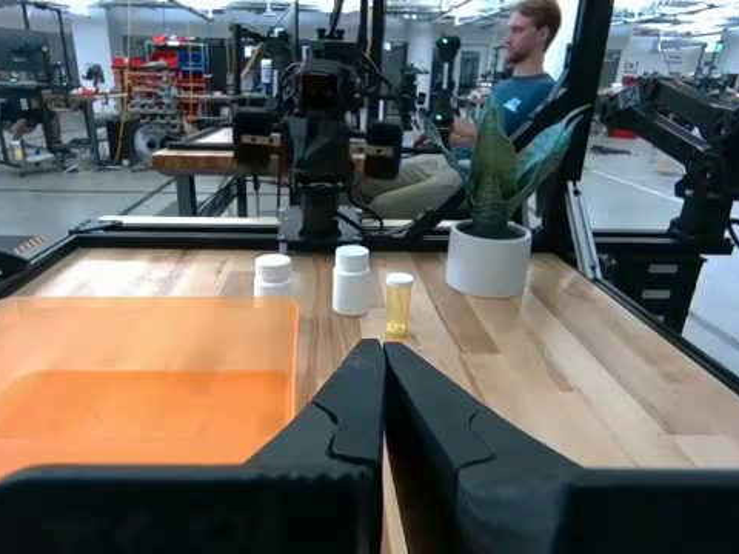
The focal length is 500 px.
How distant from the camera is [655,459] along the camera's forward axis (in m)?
0.360

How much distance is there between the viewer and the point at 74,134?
4.781 m

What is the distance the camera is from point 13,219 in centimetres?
341.8

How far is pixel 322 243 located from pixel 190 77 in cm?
392.8

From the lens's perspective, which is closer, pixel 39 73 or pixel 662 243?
pixel 662 243

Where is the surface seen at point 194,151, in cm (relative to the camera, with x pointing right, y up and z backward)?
(-54.4, 39.1, -152.3)

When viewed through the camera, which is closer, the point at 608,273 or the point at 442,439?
the point at 442,439

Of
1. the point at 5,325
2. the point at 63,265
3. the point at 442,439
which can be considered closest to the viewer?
the point at 442,439

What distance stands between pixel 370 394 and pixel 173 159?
1.577m

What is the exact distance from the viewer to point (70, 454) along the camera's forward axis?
256 millimetres

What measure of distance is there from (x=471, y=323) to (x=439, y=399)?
19.02 inches

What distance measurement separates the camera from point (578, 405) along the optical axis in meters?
0.417

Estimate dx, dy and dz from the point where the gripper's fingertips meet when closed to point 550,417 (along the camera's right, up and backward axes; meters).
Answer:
(0.139, -0.091, -0.291)

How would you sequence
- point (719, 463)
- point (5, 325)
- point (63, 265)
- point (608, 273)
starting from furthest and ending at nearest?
point (608, 273)
point (63, 265)
point (5, 325)
point (719, 463)

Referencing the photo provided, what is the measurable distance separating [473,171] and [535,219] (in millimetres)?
216

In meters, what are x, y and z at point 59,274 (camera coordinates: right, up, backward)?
(-0.409, 0.003, -0.631)

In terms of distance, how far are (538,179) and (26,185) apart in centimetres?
513.1

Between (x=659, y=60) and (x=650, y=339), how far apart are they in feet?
15.328

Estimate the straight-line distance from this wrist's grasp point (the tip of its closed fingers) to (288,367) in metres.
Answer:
0.349

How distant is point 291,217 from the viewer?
2.623 ft

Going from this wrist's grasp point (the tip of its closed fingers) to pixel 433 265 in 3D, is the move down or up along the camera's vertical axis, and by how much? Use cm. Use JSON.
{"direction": "up", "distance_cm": 3.6}

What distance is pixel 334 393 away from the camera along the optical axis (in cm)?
7.9

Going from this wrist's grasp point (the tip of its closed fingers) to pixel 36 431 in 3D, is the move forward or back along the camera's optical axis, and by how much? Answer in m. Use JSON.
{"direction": "forward", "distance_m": 0.241}

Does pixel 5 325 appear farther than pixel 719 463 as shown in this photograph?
Yes

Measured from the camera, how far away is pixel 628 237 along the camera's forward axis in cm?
76.1

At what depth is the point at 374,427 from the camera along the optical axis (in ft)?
0.224

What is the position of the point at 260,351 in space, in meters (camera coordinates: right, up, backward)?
(-0.097, -0.067, -0.440)
